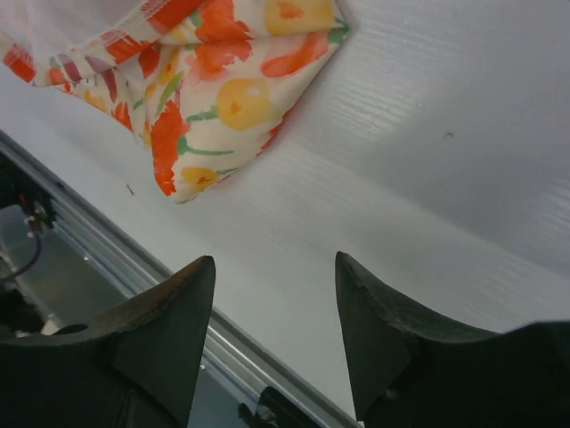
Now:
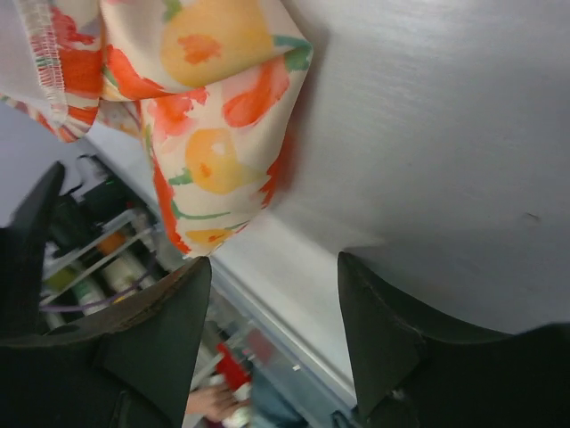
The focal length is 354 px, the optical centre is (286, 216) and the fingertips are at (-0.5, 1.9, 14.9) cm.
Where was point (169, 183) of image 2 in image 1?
[188, 120]
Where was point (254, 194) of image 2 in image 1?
[263, 135]
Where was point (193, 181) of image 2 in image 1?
[218, 117]
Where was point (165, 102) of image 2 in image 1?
[205, 56]
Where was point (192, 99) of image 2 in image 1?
[235, 56]
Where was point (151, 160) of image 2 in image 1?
[166, 104]
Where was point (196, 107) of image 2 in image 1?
[236, 62]
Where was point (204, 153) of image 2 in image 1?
[238, 94]
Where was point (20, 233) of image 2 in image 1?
out of view
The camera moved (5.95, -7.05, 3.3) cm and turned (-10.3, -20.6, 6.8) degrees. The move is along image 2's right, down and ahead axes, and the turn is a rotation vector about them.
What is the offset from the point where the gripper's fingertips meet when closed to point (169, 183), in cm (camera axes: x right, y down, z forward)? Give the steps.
Match in image 1: (188, 120)
Lens distortion: small
With the camera's turn undone = (188, 120) rotated by (10.3, 20.6, -6.8) degrees = (301, 58)
Disparity in x = 301 - 169 = 132 px
Pixels from centre = 301 - 286 = 15 px
Depth = (focal length · move right - pixels from centre · move ahead) / disparity = (354 · 5.95 - 15 · 3.3) / 132 = (2106.3 - 49.5) / 132 = 2056.8 / 132 = 15.6 cm
Right of the camera = (x - centre x) · depth / focal length = (169 - 286) · 15.6 / 354 = -5.2 cm
Down from the camera = (y - centre y) · depth / focal length = (183 - 216) · 15.6 / 354 = -1.5 cm
From the fingertips = (right, down, depth) - fingertips = (-5.2, -1.5, 15.6) - (-0.5, 1.9, 14.9) = (-4.7, -3.4, 0.7) cm
Between the fingers? no
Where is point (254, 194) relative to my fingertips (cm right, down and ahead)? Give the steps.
Match in image 1: (263, 135)
Lens distortion: small
With the camera's turn undone = (263, 135) rotated by (10.3, 20.6, -6.8) degrees = (381, 55)
Disparity in y = 55 - 194 = -139 px
Pixels from centre = 55 - 216 = -161 px
Depth = (focal length · move down - pixels from centre · move ahead) / disparity = (354 · (-7.05) - (-161) · 3.3) / (-139) = (-2495.7 - (-531.3)) / (-139) = -1964.4 / (-139) = 14.1 cm
Right of the camera = (x - centre x) · depth / focal length = (254 - 286) · 14.1 / 354 = -1.3 cm
Down from the camera = (y - centre y) · depth / focal length = (194 - 216) · 14.1 / 354 = -0.9 cm
From the fingertips = (right, down, depth) - fingertips = (-1.3, -0.9, 14.1) - (-0.5, 1.9, 14.9) = (-0.8, -2.8, -0.8) cm
Between the fingers? no
